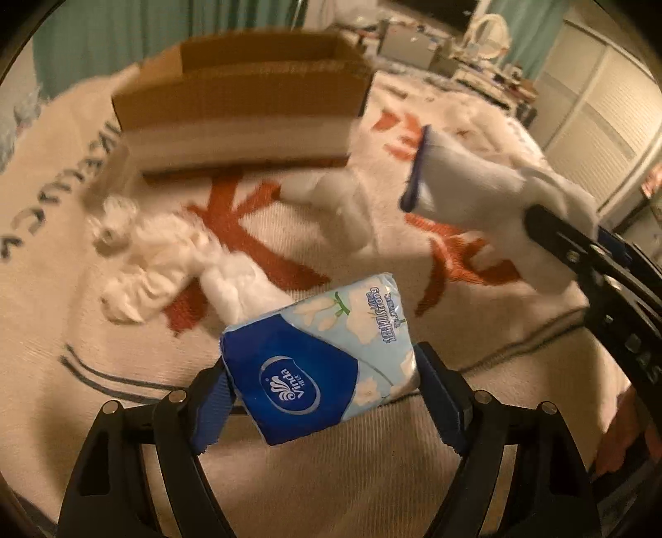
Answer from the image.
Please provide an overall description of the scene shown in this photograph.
The photograph shows a cream-coloured fabric surface with reddish-brown patterns and dark lettering, on which an open cardboard box and some crumpled white material rest. In the foreground, a black gripper is positioned around a blue tissue pack, while another black gripper at the right is near a white item. Teal curtains, a cluttered table and pale panelled doors are visible in the background.
Is it the spot at <187, 246> or the spot at <365, 382> that's farther from the camera?
the spot at <187, 246>
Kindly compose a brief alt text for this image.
Robotic grippers at work above a patterned cream fabric surface, with an open cardboard box and crumpled white items nearby.
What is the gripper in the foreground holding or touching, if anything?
The foreground gripper is holding a blue Vinda tissue pack between its two jaws.
Guess how far the blue Vinda tissue pack at <319, 360> is from the lens.
0.087 m
how far apart the spot at <257, 397> and the blue Vinda tissue pack at <319, 360>
0.027 m
